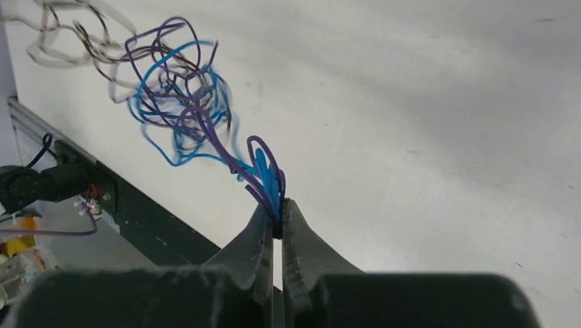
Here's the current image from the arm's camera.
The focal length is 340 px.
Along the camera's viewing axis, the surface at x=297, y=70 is 311 millimetres out.
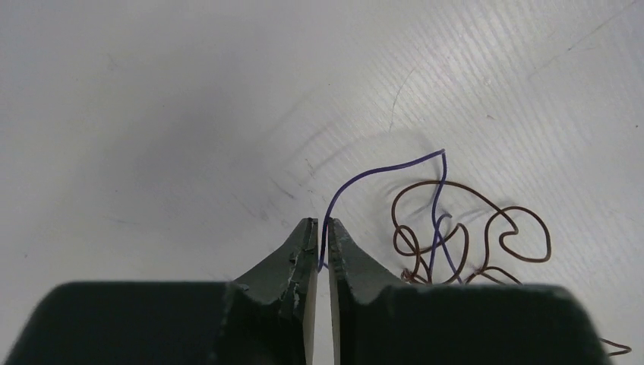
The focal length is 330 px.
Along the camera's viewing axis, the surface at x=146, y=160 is 188 millimetres out.
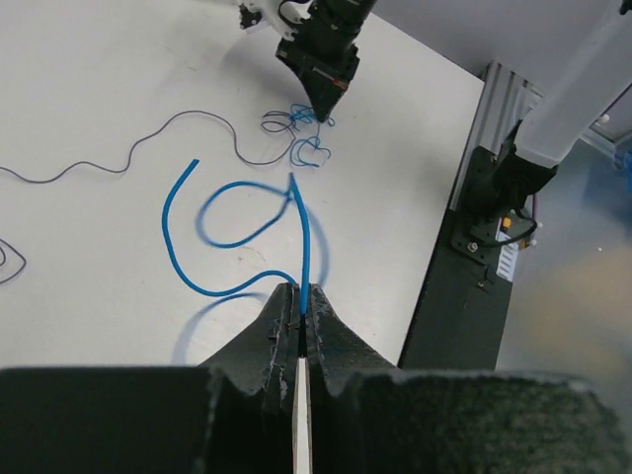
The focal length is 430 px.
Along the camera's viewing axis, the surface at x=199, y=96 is 578 millimetres out.
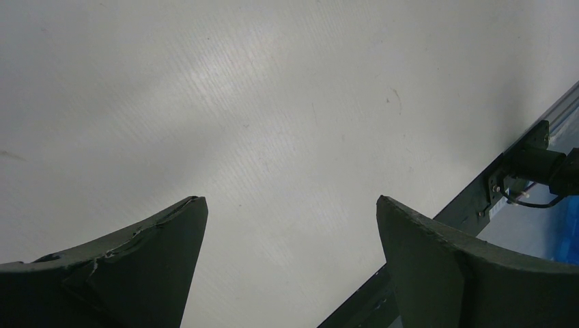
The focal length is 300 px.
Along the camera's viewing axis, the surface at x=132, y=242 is 85 millimetres out.
